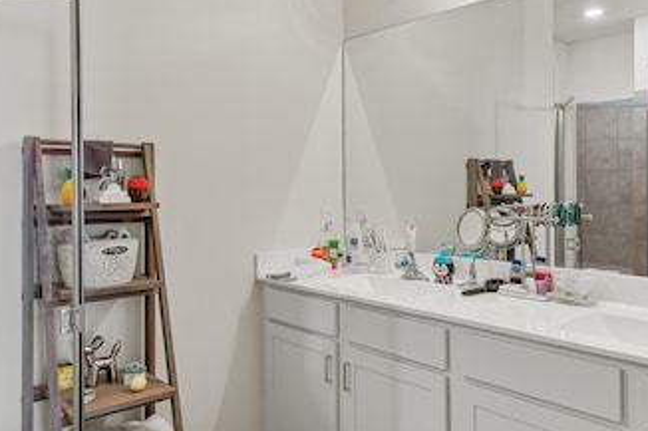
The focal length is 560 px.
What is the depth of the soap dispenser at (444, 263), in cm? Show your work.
Endpoints: (443, 241), (442, 284)
Real size ≈ 17.8 cm
Size in pixels = sqrt((443 - 442)^2 + (284 - 241)^2) = 43 px
Distance from the camera = focal length * real size / size in pixels = 560 * 17.8 / 43 = 231.8 cm
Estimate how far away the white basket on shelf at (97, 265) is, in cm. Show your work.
Endpoints: (57, 264), (137, 260)
Real size ≈ 26.6 cm
Size in pixels = sqrt((137 - 57)^2 + (264 - 260)^2) = 80 px
Distance from the camera = focal length * real size / size in pixels = 560 * 26.6 / 80 = 186.2 cm
